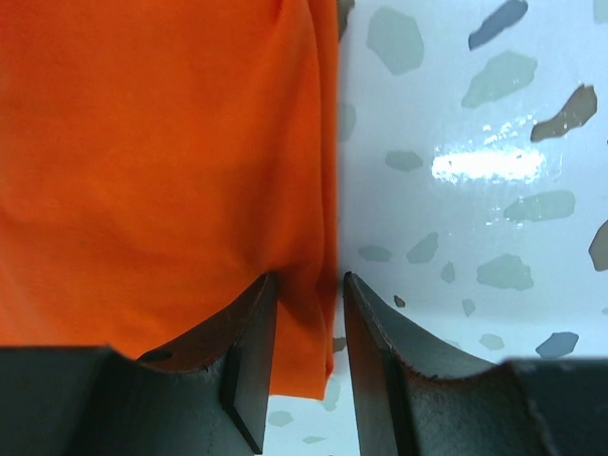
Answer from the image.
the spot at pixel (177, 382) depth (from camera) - 1.7 inches
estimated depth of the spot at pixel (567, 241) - 5.1 inches
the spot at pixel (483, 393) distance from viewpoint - 1.5 inches
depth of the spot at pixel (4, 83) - 5.0 inches
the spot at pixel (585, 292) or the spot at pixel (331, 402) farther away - the spot at pixel (331, 402)
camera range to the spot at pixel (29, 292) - 6.3 inches
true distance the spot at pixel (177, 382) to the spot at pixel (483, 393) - 1.2 inches
